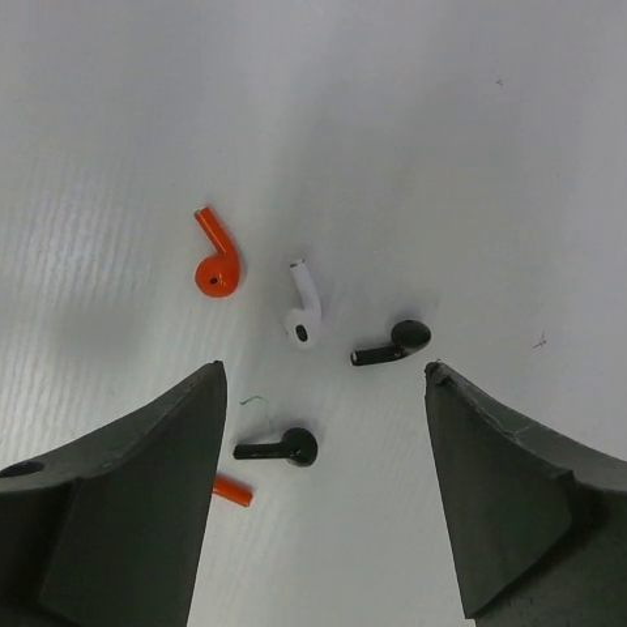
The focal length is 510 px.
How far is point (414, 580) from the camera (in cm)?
23.0
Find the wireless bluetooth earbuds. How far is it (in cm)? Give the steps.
Location: (302, 314)
Edge pixels: (303, 260), (303, 348)
Apparent size = 348 - 260 = 88 px
True size ≈ 3.4 cm
Depth = focal length · true size / apparent size = 510 · 3.4 / 88 = 19.7 cm
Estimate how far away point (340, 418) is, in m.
0.21
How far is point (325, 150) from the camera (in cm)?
19.0
